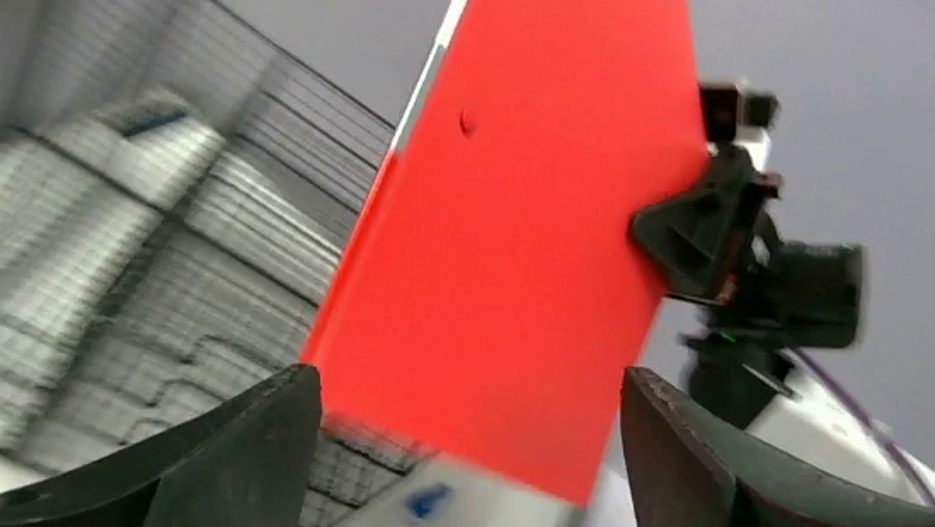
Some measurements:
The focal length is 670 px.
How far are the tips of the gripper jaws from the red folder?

0.128 m

